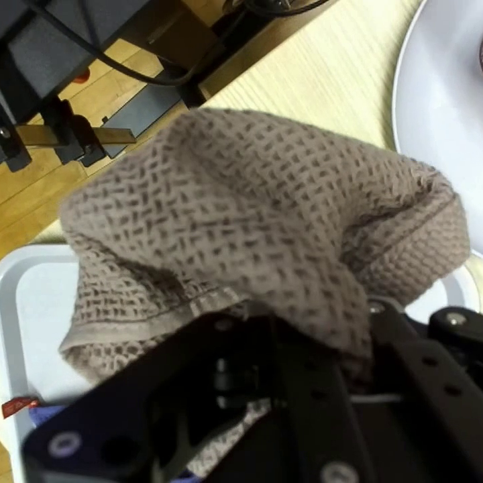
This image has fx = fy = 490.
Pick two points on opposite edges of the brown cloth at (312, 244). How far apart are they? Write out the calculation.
Actual size ≈ 12.6 cm
Edge pixels: (71, 246), (468, 243)
Apparent size = √((468 − 71)² + (246 − 243)²) = 397 px
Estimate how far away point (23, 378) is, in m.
0.47
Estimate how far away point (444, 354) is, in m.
0.10
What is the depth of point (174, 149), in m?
0.14
